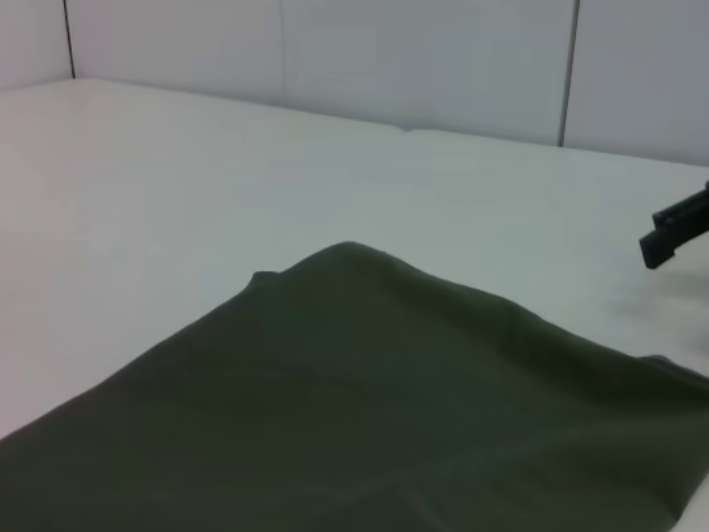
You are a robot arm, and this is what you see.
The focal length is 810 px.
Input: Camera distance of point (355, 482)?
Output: From the viewpoint of this photo, point (355, 482) is 355 mm away.
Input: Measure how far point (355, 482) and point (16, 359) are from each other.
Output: Between point (355, 482) and point (16, 359), the distance is 218 mm.
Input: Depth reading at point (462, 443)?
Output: Relative to the camera, point (462, 443) sits at a depth of 383 mm.
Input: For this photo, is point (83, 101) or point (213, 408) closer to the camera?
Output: Of the two, point (83, 101) and point (213, 408), the one nearest the camera is point (213, 408).
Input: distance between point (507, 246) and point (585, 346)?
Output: The real-world distance between point (507, 246) and point (585, 346) is approximately 178 mm.
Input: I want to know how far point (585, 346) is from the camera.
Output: The picture puts point (585, 346) at a depth of 453 mm.
